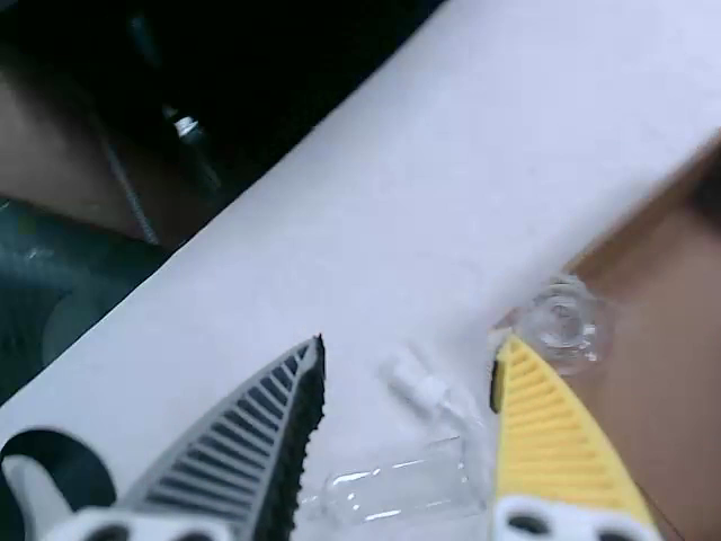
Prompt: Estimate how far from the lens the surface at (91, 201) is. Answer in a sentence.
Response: The depth is 116.5 cm.

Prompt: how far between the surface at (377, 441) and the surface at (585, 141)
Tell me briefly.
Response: Roughly 23.6 cm.

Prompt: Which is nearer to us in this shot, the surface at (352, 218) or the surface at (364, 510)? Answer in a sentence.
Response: The surface at (364, 510) is nearer the lens.

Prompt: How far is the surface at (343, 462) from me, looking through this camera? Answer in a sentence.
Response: Its depth is about 33.4 cm.

